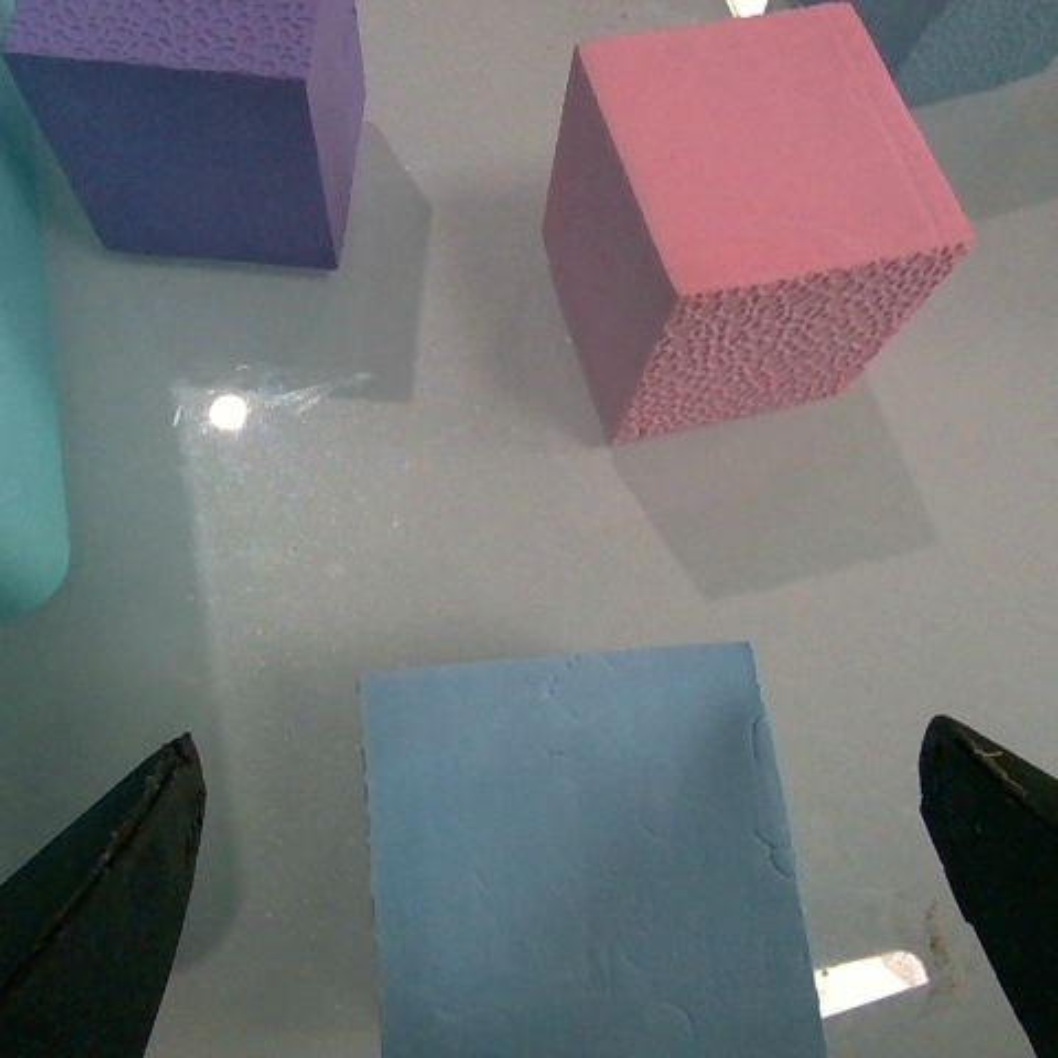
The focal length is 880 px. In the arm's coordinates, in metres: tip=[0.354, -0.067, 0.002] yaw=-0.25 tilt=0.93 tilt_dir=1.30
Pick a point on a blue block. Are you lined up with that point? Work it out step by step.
Blue block: pixel (583, 880)
Spot straight below the gripper: (513, 758)
Offset right in the image: about 0.009 m
Offset up in the image: about -0.016 m
Image right, in the arm's axes = (cos(yaw), sin(yaw)) = (cos(-0.25), sin(-0.25)) = (0.969, -0.247)
Image up, in the arm's axes = (-sin(yaw), cos(yaw)) = (0.247, 0.969)
Move = offset right * image right + offset up * image up = 0.009 * (0.969, -0.247) + (-0.016) * (0.247, 0.969) = (0.005, -0.018) m
Target = tip + move = (0.354, -0.067) + (0.005, -0.018) = (0.359, -0.085) m
Distance to move = sqrt(0.005^2 + (-0.018)^2) = 0.019 m
Lined up (within 0.02 m)? 0.019 < 0.02, so yes
